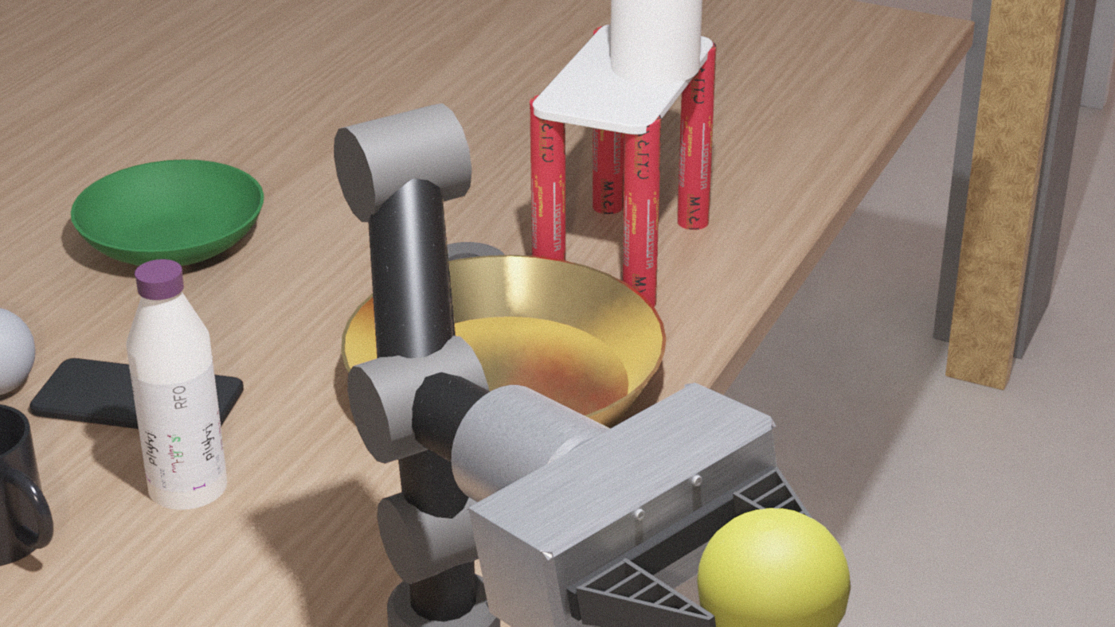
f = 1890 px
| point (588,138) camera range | 177cm. |
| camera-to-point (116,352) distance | 147cm. |
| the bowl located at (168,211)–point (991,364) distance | 153cm. |
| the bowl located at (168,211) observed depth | 164cm. |
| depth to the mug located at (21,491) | 123cm. |
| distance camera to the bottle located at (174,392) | 125cm. |
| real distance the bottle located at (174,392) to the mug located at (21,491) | 12cm. |
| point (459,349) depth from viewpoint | 98cm. |
